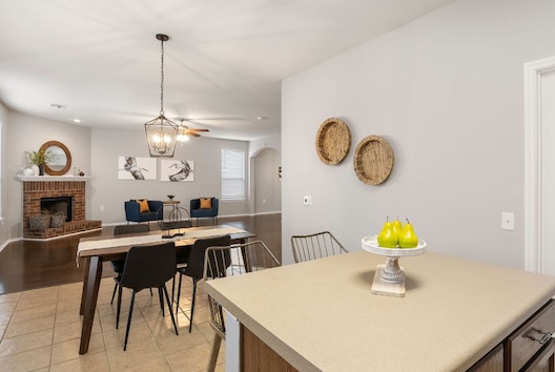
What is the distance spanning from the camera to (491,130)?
2.07 meters

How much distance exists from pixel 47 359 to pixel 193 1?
9.21 ft

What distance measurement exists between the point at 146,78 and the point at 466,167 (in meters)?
3.91

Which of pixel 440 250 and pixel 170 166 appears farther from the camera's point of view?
pixel 170 166

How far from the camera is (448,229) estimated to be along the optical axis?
7.58 ft

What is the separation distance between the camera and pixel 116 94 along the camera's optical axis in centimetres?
503

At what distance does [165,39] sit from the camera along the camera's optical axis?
3.04 m

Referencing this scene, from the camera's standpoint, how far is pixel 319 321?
943mm

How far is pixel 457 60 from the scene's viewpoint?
7.39 ft

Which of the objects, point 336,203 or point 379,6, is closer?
point 379,6

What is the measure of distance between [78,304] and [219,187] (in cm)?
691

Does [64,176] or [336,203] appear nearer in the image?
[336,203]

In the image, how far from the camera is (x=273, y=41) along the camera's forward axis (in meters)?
3.04

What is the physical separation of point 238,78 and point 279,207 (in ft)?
26.3

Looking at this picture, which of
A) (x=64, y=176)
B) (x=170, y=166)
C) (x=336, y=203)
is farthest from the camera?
(x=170, y=166)

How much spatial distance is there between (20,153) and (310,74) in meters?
6.62

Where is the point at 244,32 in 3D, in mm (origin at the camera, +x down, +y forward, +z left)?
(-1401, 2874, 291)

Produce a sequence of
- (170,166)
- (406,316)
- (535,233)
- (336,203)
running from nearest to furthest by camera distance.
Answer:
(406,316), (535,233), (336,203), (170,166)

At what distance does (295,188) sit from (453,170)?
6.50 feet

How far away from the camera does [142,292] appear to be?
3.70m

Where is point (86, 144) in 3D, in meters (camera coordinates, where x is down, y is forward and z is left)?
(-1.04, 8.25, 4.74)

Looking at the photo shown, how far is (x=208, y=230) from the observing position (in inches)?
146

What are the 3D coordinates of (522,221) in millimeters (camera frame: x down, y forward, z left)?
(229, 1926, -1597)
